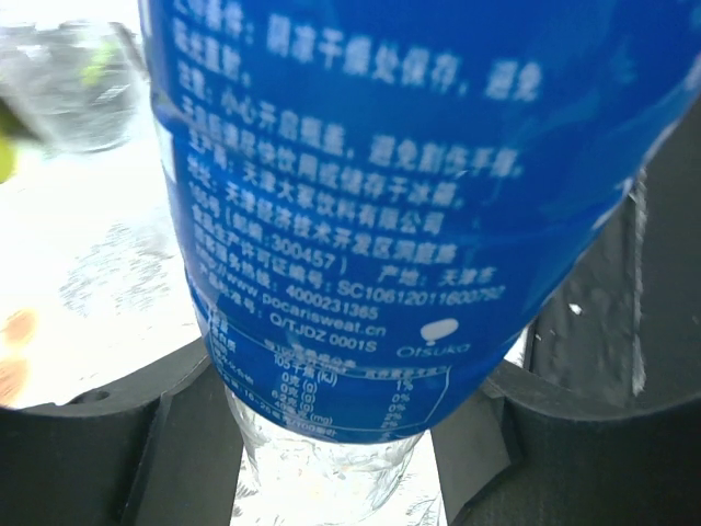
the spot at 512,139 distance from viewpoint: 4.1 centimeters
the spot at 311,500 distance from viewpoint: 11.9 centimeters
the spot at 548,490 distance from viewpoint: 6.1 centimeters
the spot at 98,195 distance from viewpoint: 35.6 centimeters
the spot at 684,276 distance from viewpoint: 30.2 centimeters
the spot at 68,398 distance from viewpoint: 28.5 centimeters
